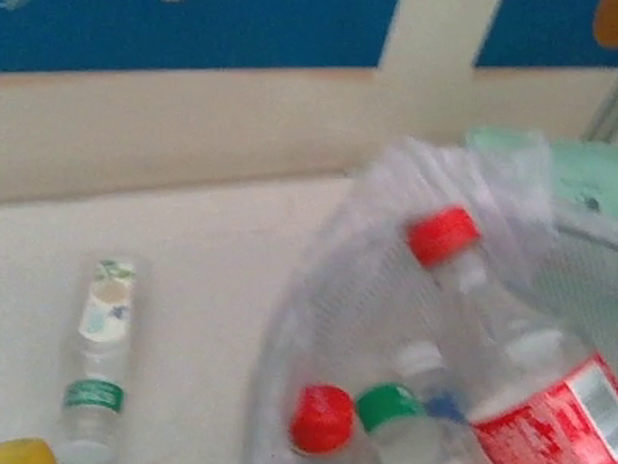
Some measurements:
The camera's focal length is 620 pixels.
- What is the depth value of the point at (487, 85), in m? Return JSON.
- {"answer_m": 0.748}
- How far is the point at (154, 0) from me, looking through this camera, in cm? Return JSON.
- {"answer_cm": 53.7}
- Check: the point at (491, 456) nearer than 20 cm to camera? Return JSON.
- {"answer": false}
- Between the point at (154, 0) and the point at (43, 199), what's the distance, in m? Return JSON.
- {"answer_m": 0.235}
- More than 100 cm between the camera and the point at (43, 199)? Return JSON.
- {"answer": false}
